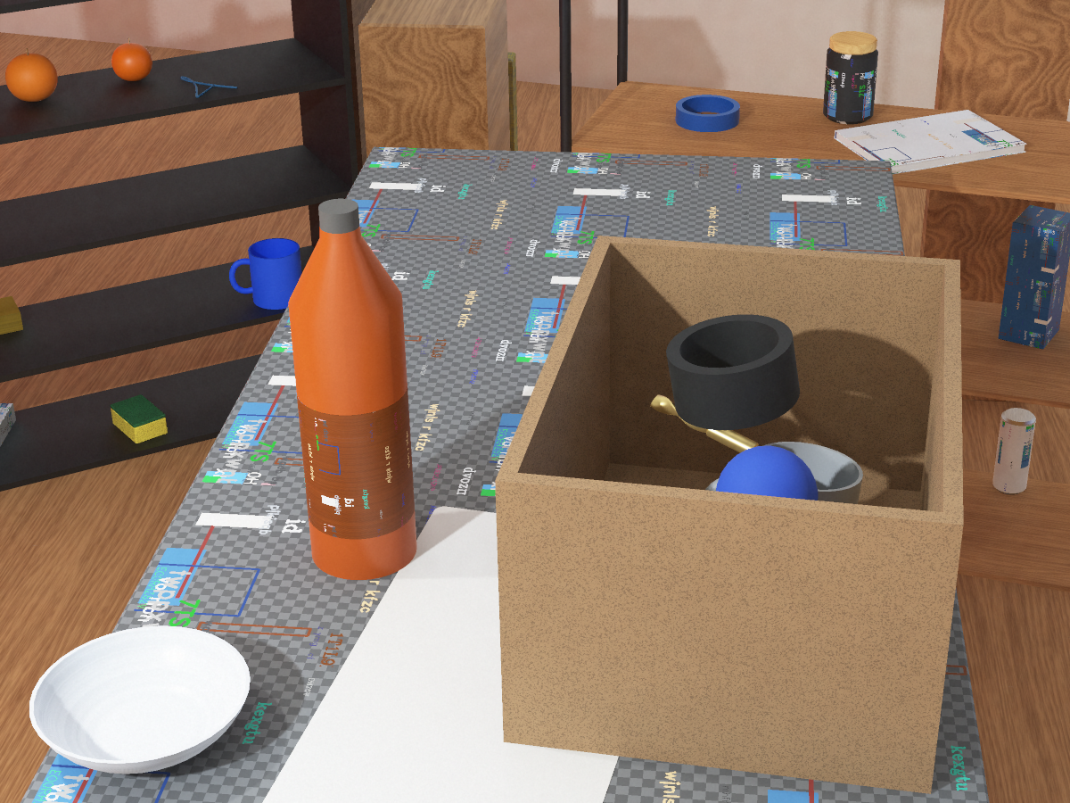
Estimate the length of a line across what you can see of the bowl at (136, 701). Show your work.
Real span ≈ 15.4 cm
Endpoints: (33, 727), (248, 673)
Span in the image = √((248 − 33)² + (727 − 673)²) = 222 px
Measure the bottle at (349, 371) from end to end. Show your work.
Real span ≈ 31.7 cm
Endpoints: (339, 198), (362, 579)
Span in the image = √((362 − 339)² + (579 − 198)²) = 382 px
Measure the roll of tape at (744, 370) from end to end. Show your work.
Real span ≈ 9.4 cm
Endpoints: (672, 382), (796, 362)
Span in the image = √((796 − 672)² + (382 − 362)²) = 126 px
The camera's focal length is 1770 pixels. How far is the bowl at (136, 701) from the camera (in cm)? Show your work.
Depth = focal length × real span ÷ span in the image = 1770 × 15.4 ÷ 222 = 122.8 cm
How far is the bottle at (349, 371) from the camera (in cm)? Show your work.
Depth = focal length × real span ÷ span in the image = 1770 × 31.7 ÷ 382 = 146.9 cm
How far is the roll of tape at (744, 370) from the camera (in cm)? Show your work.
Depth = focal length × real span ÷ span in the image = 1770 × 9.4 ÷ 126 = 132.0 cm
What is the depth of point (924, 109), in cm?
263.9
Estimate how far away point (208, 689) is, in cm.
131.0
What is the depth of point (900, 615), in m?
1.149
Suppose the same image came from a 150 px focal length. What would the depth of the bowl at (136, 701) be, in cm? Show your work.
Depth = focal length × real span ÷ span in the image = 150 × 15.4 ÷ 222 = 10.4 cm
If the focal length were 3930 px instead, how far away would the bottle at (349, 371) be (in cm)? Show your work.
Depth = focal length × real span ÷ span in the image = 3930 × 31.7 ÷ 382 = 326.1 cm
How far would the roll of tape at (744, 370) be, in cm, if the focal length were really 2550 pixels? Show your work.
Depth = focal length × real span ÷ span in the image = 2550 × 9.4 ÷ 126 = 190.2 cm
